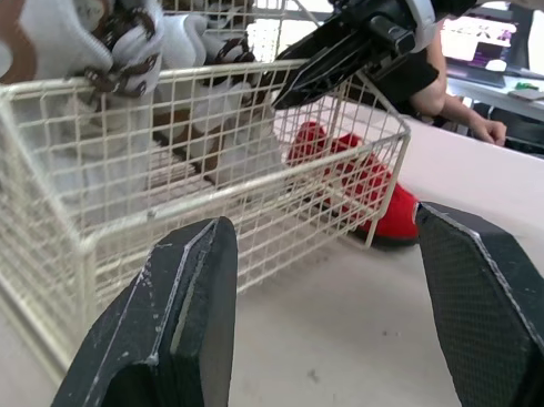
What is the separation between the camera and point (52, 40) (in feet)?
0.597

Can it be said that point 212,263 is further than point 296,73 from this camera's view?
No

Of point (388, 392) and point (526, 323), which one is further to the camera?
point (388, 392)

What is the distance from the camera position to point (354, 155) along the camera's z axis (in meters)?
0.293

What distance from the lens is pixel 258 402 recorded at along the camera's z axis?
0.745 ft

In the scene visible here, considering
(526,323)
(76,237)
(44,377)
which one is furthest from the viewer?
(44,377)

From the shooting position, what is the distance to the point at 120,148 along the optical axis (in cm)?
24.0

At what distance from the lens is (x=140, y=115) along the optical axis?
236 millimetres

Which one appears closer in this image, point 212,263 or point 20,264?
point 212,263

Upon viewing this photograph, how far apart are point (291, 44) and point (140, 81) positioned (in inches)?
5.17

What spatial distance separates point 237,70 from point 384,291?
0.186 m

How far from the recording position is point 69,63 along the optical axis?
19.0 centimetres

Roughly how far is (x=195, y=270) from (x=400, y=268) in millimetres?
305

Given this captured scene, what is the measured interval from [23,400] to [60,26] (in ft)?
0.561

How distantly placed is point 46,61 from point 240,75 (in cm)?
11.8

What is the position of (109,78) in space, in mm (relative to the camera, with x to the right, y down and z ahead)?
(-73, -56, 198)

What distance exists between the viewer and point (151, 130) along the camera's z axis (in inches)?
9.72

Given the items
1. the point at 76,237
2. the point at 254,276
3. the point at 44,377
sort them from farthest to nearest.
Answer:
the point at 254,276 > the point at 44,377 > the point at 76,237

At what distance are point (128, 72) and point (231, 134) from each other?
0.374 feet

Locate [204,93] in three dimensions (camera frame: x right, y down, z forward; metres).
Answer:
(-0.041, -0.067, 0.270)

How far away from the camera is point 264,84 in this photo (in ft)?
0.959

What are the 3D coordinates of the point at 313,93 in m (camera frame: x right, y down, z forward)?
(0.027, -0.072, 0.286)

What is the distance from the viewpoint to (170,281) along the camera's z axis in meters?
0.068
